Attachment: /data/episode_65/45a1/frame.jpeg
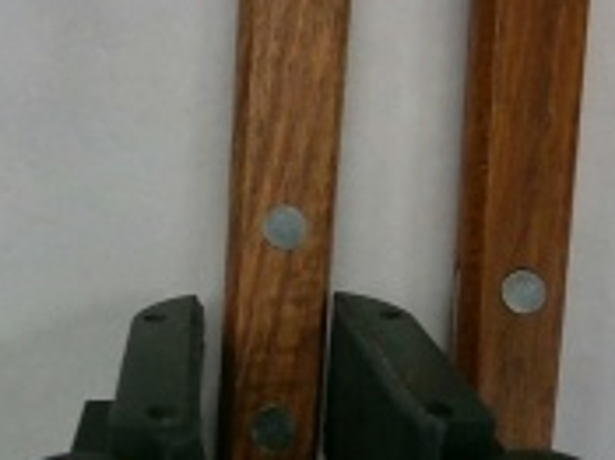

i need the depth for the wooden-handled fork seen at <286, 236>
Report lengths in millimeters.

around 91 millimeters

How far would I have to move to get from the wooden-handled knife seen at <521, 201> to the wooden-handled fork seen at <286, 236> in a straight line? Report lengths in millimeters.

around 36 millimeters

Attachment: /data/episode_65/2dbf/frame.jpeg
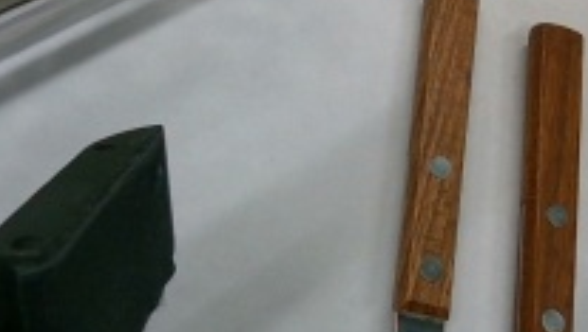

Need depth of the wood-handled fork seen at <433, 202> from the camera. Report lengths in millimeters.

around 155 millimeters

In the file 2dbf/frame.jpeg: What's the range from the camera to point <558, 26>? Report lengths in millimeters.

around 177 millimeters

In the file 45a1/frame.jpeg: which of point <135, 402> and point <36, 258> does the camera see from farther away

point <36, 258>

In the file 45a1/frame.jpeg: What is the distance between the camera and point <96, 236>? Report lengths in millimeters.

around 109 millimeters

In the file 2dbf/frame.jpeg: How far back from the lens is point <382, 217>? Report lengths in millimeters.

around 162 millimeters

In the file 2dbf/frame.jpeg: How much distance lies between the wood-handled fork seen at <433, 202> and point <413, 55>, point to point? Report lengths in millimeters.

around 50 millimeters

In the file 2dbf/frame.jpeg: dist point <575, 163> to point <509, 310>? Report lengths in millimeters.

around 44 millimeters

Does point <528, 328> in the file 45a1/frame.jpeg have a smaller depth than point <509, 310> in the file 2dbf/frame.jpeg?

yes

